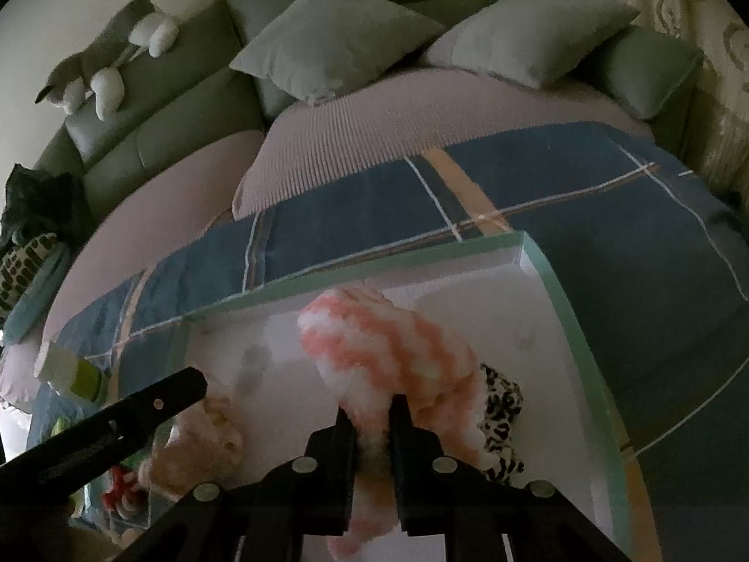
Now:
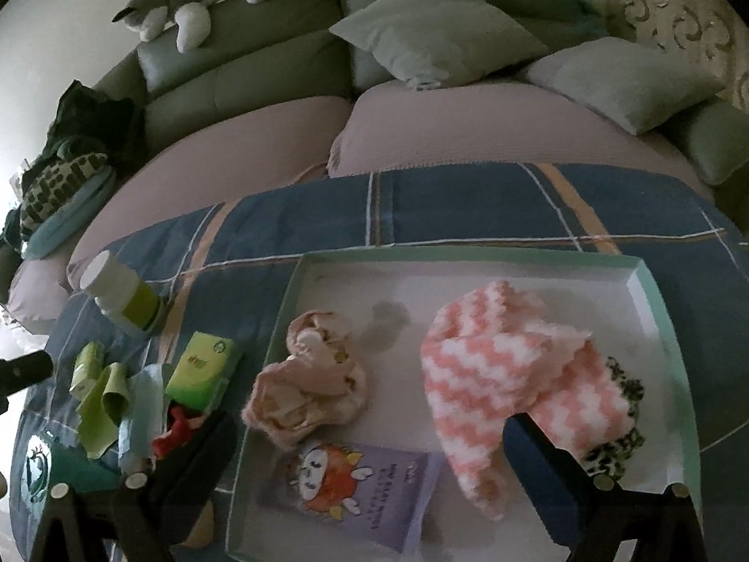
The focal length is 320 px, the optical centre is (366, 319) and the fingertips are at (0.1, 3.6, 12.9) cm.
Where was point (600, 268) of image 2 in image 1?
[479, 254]
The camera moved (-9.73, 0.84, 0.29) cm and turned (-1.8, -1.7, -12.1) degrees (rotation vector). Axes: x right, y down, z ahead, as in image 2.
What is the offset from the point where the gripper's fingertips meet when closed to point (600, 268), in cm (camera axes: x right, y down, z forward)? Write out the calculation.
Match in image 1: (479, 254)
Lens distortion: too large to triangulate
Estimated depth ≈ 20.6 cm
Right of the camera ≈ 18.9 cm
Down from the camera ≈ -4.2 cm
From the fingertips = (right, down, depth) - fingertips = (18.9, -4.2, 20.6) - (0.1, 3.6, 12.9) = (18.8, -7.8, 7.7) cm
Between the fingers? no
